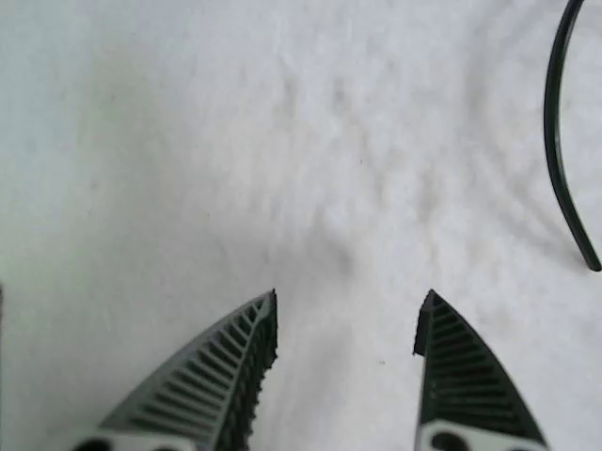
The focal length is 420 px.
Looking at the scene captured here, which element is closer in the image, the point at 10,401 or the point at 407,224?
the point at 407,224

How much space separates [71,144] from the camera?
19.3cm

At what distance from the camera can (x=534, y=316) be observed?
0.496 ft

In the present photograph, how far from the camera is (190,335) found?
17.3cm

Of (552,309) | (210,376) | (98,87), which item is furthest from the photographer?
(98,87)

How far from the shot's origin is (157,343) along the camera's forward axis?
176 millimetres

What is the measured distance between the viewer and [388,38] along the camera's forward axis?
172 mm

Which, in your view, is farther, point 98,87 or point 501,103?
point 98,87

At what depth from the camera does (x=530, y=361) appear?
0.492ft

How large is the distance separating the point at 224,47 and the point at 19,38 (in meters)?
0.107

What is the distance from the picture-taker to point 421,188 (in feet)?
0.535

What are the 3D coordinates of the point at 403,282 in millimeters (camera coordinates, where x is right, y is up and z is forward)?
(38, -21, 160)

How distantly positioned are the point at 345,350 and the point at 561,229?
8.9 cm

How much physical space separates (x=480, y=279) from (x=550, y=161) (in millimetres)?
47

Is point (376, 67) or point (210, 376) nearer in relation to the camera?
point (210, 376)

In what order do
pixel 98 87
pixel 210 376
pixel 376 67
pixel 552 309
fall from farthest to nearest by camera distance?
1. pixel 98 87
2. pixel 376 67
3. pixel 552 309
4. pixel 210 376

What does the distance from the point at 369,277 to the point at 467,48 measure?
97 mm

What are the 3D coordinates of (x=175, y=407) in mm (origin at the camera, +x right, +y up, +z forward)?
(-25, -36, 85)

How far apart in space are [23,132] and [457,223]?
0.648 ft

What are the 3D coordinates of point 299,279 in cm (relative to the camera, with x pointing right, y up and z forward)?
(-0.1, -2.1, 16.8)

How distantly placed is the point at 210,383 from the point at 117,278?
0.110 meters

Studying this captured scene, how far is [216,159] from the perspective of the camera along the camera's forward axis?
0.180 meters

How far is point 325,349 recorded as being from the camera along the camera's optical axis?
0.163m
